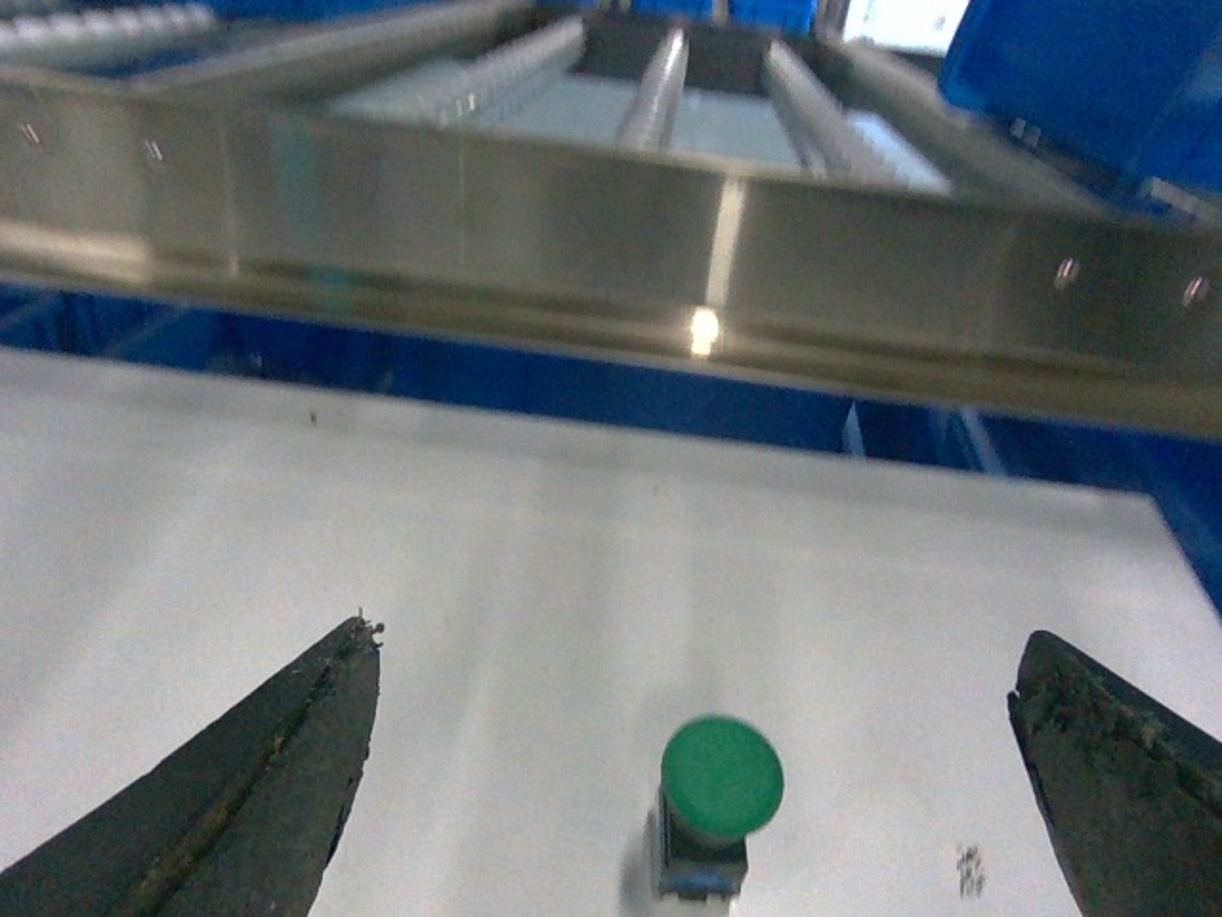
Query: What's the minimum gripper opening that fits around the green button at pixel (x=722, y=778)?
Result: 3.6 centimetres.
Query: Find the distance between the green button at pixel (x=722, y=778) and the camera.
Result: 22.6 centimetres.
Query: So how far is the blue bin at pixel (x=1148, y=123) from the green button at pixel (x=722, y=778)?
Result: 37.7 centimetres.
